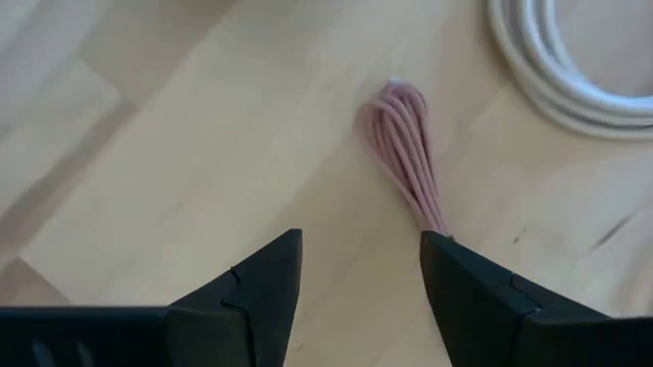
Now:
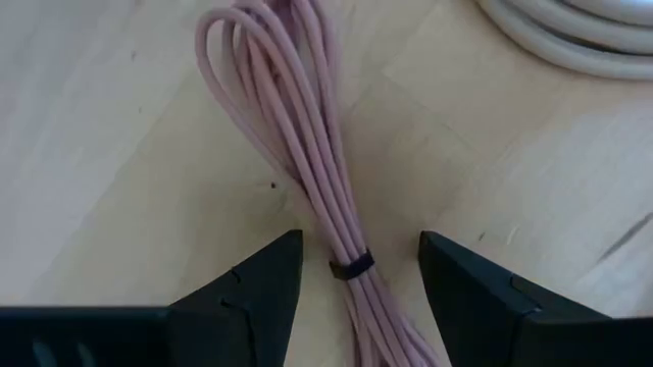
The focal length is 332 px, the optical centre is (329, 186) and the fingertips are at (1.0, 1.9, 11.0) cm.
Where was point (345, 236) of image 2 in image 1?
[438, 220]
